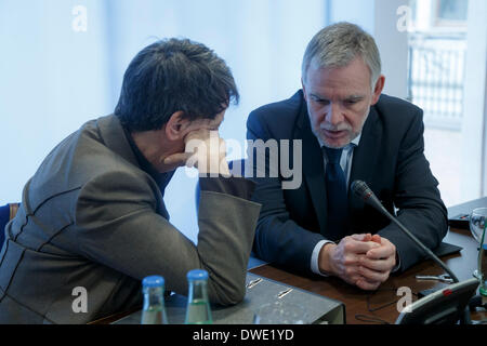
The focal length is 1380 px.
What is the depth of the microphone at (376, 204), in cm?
272.6
